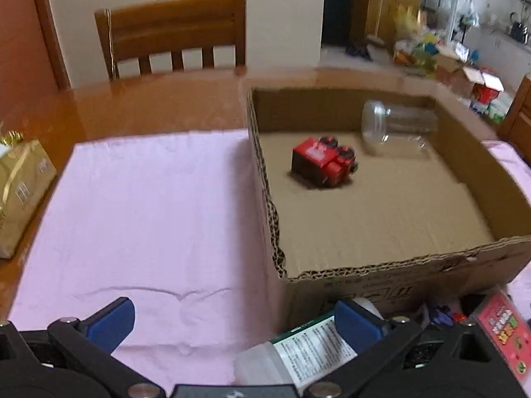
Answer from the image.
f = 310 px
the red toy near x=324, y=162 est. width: 57 mm
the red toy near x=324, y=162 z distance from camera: 271 mm
